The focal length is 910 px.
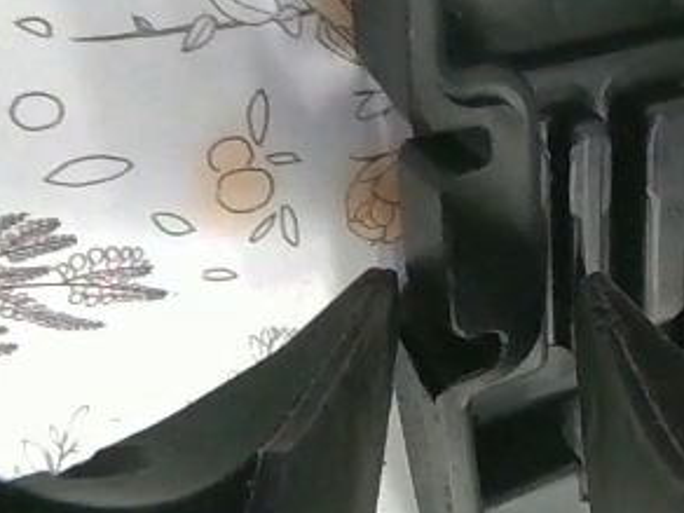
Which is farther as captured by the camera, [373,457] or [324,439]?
[373,457]

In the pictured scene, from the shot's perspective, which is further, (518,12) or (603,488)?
(518,12)

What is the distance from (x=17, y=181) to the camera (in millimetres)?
136

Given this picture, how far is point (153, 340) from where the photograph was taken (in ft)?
0.505

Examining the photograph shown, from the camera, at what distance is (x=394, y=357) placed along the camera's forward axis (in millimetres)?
146

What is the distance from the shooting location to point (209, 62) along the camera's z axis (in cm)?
13.7

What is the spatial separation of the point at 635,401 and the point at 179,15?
8.4 centimetres

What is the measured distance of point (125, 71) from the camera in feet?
0.438

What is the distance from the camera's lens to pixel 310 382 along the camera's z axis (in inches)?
3.89

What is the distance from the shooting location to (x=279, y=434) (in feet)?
0.281

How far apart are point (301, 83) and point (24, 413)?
0.066 m

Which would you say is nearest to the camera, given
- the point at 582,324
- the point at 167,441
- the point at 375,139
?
the point at 167,441

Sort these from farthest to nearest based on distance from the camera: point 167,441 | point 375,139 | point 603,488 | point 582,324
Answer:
point 375,139
point 582,324
point 603,488
point 167,441

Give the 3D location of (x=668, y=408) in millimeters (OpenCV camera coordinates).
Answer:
(32, 15, 86)

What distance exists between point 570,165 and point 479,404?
0.046m

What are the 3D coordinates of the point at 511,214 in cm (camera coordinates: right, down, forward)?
(2.4, -0.6, 12.7)

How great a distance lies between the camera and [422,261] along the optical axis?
5.23 inches

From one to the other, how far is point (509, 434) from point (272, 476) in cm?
9.8

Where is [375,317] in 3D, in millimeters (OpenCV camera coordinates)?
(5, 8, 125)

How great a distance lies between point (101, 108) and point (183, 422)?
6.0cm

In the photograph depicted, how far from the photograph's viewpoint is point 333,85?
0.474ft

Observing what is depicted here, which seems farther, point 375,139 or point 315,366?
point 375,139
